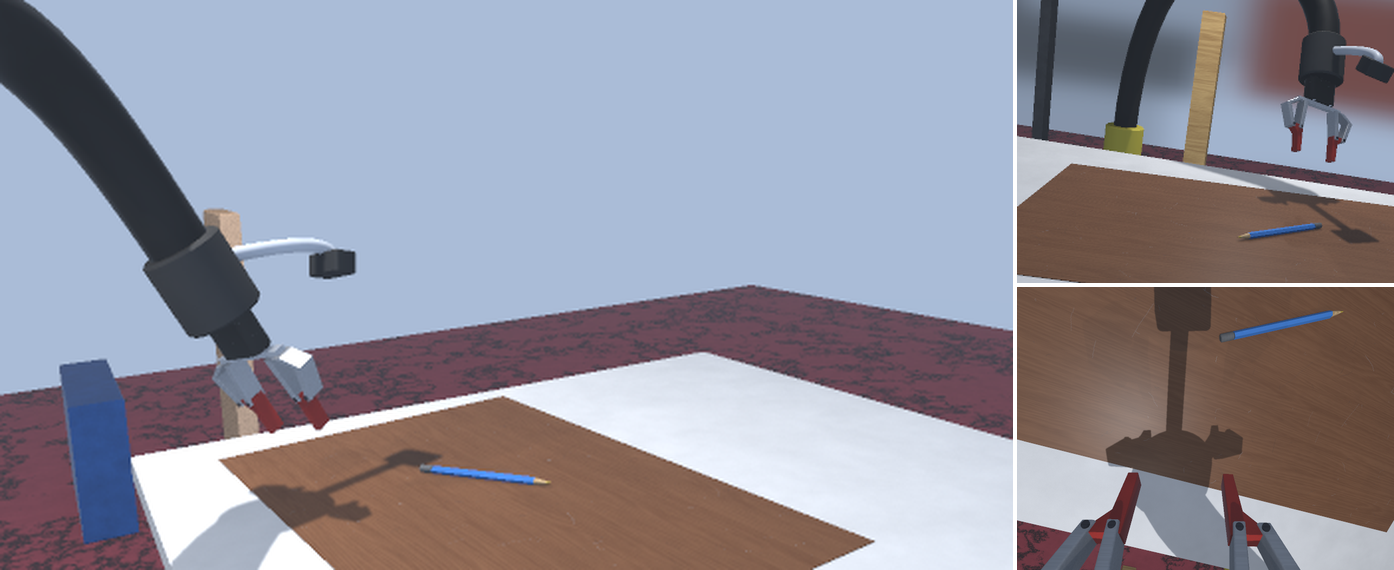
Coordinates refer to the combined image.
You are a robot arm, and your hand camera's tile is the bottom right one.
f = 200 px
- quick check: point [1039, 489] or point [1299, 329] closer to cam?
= point [1039, 489]
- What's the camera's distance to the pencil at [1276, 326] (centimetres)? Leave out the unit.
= 20.7
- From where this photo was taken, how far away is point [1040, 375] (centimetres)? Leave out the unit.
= 16.9
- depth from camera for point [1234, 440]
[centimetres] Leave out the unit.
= 23.4
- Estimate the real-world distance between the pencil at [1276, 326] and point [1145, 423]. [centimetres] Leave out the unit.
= 16.9
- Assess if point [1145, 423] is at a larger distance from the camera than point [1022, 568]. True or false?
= false
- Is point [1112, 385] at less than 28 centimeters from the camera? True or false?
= true
